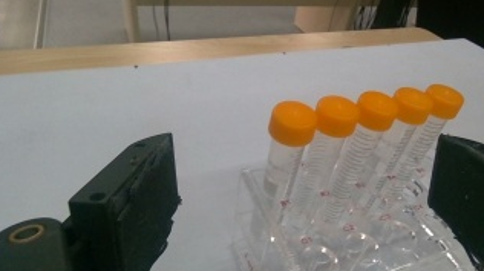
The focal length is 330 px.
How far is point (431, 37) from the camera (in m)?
0.672
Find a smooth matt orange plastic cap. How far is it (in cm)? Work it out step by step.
Position in the image: (293, 121)
Opposite edges: (272, 118), (315, 129)
Size in pixels = √((315 − 272)² + (129 − 118)²) = 44 px
Physical size ≈ 2.0 cm
Distance from the camera = focal length × physical size / size in pixels = 330 × 2.0 / 44 = 15.0 cm
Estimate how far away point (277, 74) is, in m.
0.424
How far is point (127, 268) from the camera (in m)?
0.069
